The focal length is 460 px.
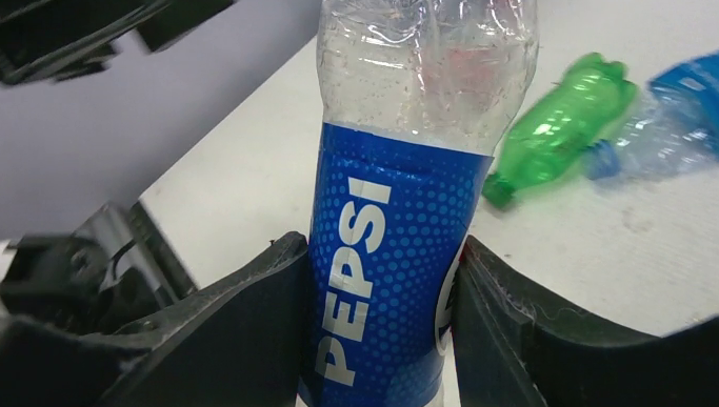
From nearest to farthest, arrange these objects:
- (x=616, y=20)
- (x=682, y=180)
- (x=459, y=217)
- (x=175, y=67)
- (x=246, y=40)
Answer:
(x=459, y=217) → (x=682, y=180) → (x=616, y=20) → (x=175, y=67) → (x=246, y=40)

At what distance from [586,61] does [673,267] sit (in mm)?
185

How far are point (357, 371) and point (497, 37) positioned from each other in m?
0.088

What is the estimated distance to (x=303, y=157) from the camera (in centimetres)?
59.2

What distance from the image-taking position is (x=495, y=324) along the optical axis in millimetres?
84

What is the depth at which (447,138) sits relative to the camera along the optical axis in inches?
4.21

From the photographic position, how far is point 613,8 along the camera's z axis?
497 mm

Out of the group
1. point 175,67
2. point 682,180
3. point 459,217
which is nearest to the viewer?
point 459,217

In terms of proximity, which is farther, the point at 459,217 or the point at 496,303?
the point at 459,217

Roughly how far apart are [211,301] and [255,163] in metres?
0.561

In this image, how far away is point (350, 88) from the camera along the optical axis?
112 mm

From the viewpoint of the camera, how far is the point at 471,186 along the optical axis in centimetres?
11.3

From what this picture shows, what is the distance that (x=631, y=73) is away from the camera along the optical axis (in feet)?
1.421

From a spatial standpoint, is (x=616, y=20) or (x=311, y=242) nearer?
(x=311, y=242)

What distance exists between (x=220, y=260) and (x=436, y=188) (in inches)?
18.78

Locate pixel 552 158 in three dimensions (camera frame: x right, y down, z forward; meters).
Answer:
(0.161, -0.038, 0.371)

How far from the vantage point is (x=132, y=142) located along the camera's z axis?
2.348 ft

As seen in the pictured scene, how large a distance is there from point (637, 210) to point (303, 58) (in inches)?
22.30

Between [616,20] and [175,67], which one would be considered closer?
[616,20]

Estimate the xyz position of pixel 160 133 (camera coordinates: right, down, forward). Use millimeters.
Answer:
(-313, -112, 735)

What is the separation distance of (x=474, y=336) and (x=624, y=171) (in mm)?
328

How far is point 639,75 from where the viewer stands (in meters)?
0.427

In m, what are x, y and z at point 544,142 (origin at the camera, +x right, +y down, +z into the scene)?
(0.156, -0.051, 0.373)
